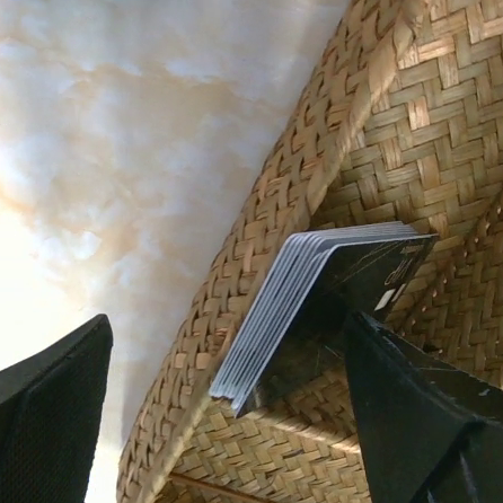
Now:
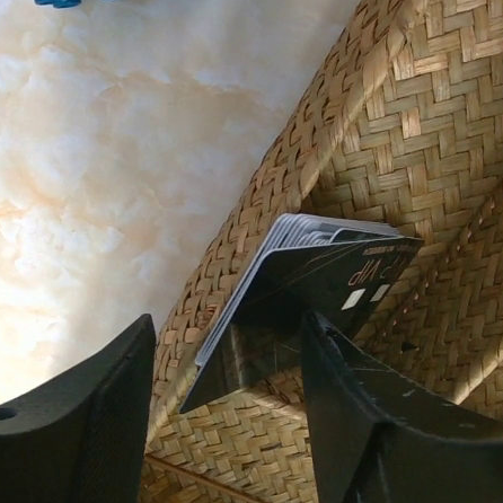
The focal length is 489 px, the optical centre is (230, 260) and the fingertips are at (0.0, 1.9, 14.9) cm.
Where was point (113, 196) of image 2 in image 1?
[87, 199]
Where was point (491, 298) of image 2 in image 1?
out of view
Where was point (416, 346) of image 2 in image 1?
[439, 348]
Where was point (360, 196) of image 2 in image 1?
[368, 194]
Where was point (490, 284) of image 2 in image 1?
out of view
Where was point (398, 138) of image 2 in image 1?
[406, 130]
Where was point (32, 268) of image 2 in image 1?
[6, 278]
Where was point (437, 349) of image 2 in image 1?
[461, 351]
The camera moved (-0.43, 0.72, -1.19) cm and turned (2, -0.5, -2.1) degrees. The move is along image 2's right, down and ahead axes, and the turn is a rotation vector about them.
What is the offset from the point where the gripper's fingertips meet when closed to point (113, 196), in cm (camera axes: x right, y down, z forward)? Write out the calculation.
Match in image 1: (87, 199)
Lens distortion: small
With the camera's turn undone = (87, 199) rotated by (-2, 0.5, 2.1) degrees = (94, 211)
Disparity in x = 94 - 113 = -19 px
Pixels from centre = 94 - 230 = -136 px
Depth = (focal length * move right - pixels from centre * move ahead) / disparity = (489 * (-0.43) - (-136) * (-1.19)) / (-19) = (-210.27 - 161.84) / (-19) = -372.11 / (-19) = 19.6 cm
Right of the camera = (x - centre x) * depth / focal length = (113 - 230) * 19.6 / 489 = -4.7 cm
Down from the camera = (y - centre y) * depth / focal length = (196 - 260) * 19.6 / 489 = -2.6 cm
Offset = (right, down, depth) - fingertips = (-4.7, -2.6, 19.6) - (0.0, 1.9, 14.9) = (-4.7, -4.5, 4.7) cm
Between the fingers? no
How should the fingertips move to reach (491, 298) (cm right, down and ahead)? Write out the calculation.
Match in image 1: out of view, so can't triangulate
Depth: about 16.3 cm
Right of the camera = (x - centre x) * depth / focal length = (491 - 230) * 16.3 / 489 = 8.7 cm
Down from the camera = (y - centre y) * depth / focal length = (298 - 260) * 16.3 / 489 = 1.3 cm
Offset = (right, down, depth) - fingertips = (8.7, 1.3, 16.3) - (0.0, 1.9, 14.9) = (8.7, -0.6, 1.4) cm
Between the fingers? no
